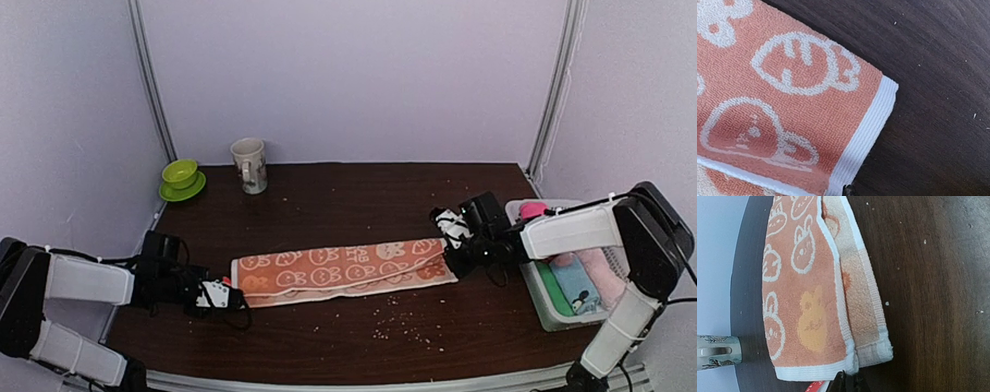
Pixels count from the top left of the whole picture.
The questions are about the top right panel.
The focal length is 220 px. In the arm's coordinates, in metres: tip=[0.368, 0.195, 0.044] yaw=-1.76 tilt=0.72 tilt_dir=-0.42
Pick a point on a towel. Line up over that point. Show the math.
Towel: pixel (746, 92)
Where the gripper would land: (829, 194)
Gap right in the image ≈ -0.044 m
Gap up in the image ≈ 0.053 m
Image right, in the arm's axes = (cos(yaw), sin(yaw)) = (cos(-1.76), sin(-1.76)) = (-0.188, -0.982)
Image up, in the arm's axes = (-sin(yaw), cos(yaw)) = (0.982, -0.188)
Move = gap right * image right + gap up * image up = -0.044 * (-0.188, -0.982) + 0.053 * (0.982, -0.188) = (0.060, 0.033) m
New position = tip + move = (0.368, 0.195) + (0.060, 0.033) = (0.428, 0.228) m
Distance to move = sqrt(0.060^2 + 0.033^2) = 0.068 m
Lined up before the move (within 0.02 m)? 0.068 >= 0.02, so no
